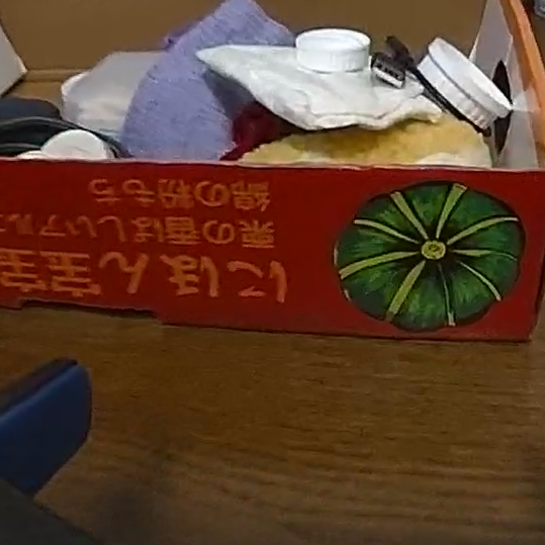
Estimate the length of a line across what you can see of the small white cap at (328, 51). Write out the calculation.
True size ≈ 2.9 cm
Opposite edges: (295, 51), (370, 51)
Size in the image = 370 - 295 = 75 px
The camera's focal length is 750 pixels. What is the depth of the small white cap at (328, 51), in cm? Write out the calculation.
Distance from the camera = focal length × true size / size in the image = 750 × 2.9 / 75 = 29.0 cm
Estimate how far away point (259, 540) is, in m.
0.189
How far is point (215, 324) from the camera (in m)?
0.262
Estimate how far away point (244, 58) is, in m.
0.287
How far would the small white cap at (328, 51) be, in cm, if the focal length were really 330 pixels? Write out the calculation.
Distance from the camera = focal length × true size / size in the image = 330 × 2.9 / 75 = 12.8 cm
